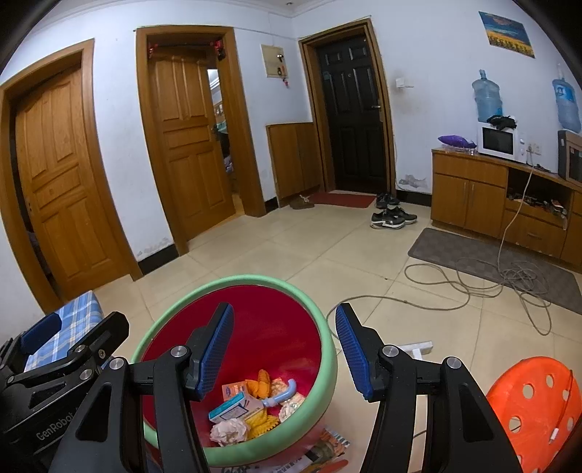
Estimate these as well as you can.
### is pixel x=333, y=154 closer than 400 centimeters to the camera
Yes

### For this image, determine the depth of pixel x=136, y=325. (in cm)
102.3

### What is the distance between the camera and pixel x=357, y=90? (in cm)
197.1

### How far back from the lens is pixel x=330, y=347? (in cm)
19.3

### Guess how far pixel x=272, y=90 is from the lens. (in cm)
193.7

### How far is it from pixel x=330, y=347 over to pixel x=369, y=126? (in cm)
253.6

